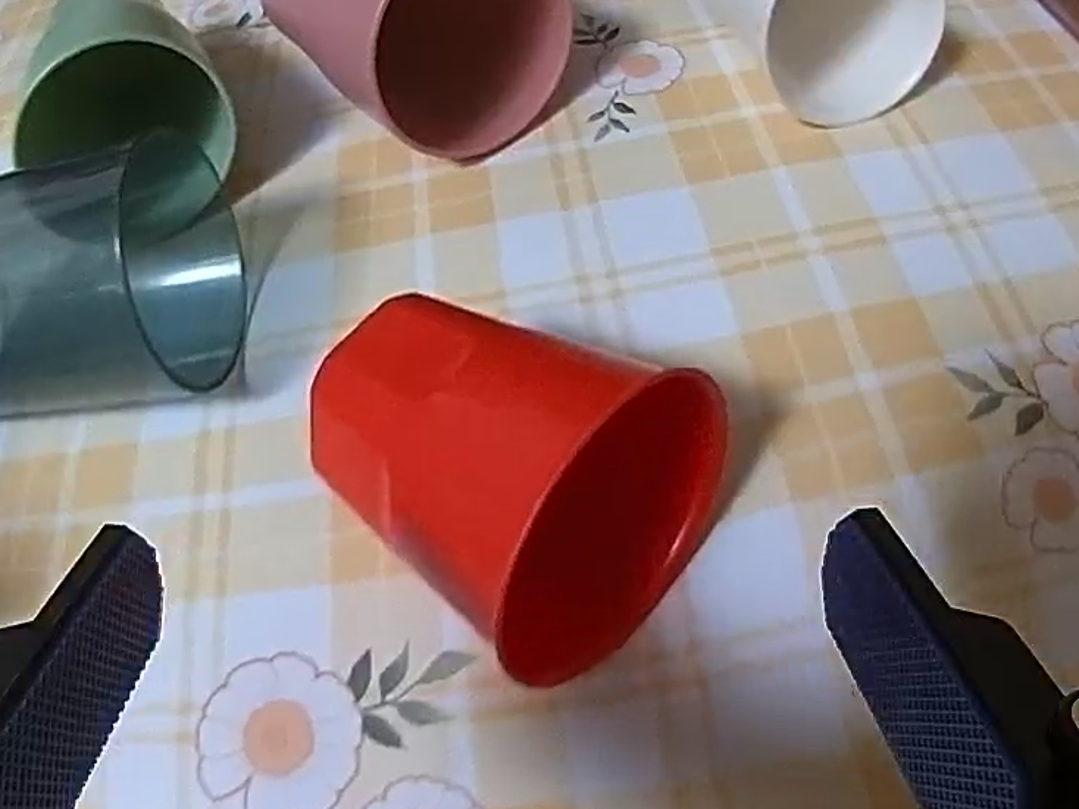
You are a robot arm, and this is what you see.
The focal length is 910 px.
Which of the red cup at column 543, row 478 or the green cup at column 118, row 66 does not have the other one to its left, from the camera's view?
the green cup
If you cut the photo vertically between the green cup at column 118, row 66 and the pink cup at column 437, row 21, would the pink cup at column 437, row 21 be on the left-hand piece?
no
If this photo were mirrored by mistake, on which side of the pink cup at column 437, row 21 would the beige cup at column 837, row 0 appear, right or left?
left
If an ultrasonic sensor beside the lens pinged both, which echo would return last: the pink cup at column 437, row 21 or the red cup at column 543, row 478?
the pink cup
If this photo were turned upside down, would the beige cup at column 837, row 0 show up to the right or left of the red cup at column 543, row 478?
left
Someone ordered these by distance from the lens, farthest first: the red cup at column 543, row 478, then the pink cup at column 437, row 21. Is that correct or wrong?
wrong
